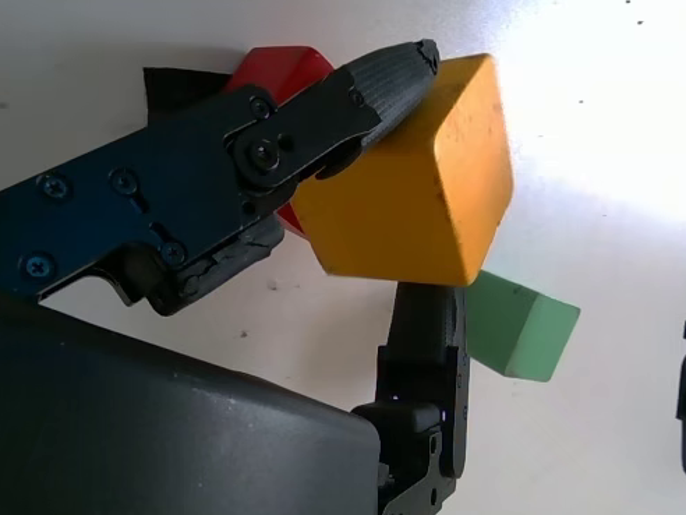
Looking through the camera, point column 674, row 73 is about 35 cm away.
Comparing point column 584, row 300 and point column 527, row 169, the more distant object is point column 584, row 300.
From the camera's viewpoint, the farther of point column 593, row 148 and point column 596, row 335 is point column 596, row 335.
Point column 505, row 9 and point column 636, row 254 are 21 cm apart.
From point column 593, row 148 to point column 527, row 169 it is 6 cm.
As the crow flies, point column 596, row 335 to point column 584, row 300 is 4 cm.
